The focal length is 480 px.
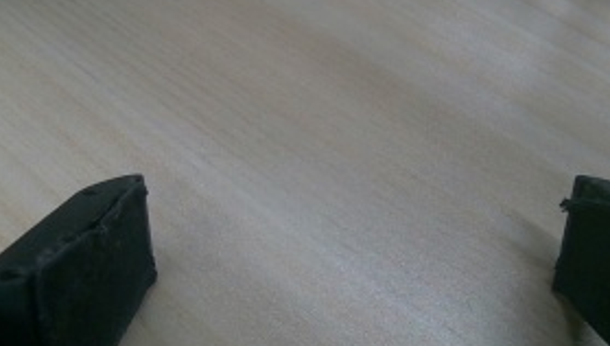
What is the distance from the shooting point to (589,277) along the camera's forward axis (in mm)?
77

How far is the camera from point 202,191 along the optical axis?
11.1cm

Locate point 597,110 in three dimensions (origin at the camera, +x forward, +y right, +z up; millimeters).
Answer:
(120, 75, 16)

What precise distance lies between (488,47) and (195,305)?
0.330 feet

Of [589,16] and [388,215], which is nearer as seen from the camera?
[388,215]

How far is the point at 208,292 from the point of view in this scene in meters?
0.100

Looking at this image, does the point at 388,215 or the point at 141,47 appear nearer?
the point at 388,215

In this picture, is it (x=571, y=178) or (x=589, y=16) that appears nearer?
(x=571, y=178)

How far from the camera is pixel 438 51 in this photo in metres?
0.129

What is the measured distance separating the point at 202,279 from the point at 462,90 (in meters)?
0.079

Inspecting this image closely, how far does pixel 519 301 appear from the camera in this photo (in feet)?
0.325

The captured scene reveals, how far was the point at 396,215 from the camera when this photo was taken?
4.24 inches

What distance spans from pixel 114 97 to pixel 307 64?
51mm

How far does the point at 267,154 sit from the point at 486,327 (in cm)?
6.1

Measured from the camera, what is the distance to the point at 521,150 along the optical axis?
0.115m

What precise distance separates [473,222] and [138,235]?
0.071m

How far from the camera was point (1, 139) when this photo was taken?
0.385ft

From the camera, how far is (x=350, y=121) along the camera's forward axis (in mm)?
119

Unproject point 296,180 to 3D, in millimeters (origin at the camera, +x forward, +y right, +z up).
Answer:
(112, -2, -2)

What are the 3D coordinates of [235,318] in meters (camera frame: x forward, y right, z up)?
(0.098, -0.014, -0.030)

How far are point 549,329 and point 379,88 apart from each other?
68 mm
